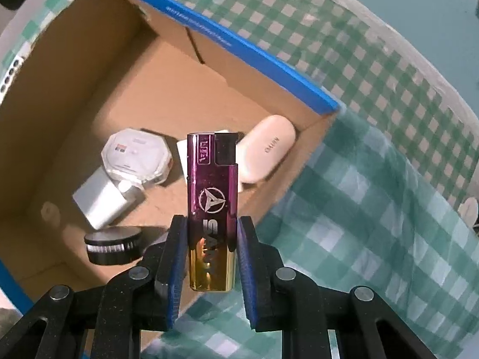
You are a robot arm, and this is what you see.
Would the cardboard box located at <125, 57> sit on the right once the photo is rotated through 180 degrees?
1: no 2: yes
2: yes
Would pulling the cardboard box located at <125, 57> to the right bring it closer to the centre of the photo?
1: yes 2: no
1: yes
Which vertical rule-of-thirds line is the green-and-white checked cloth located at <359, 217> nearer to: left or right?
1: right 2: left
1: right
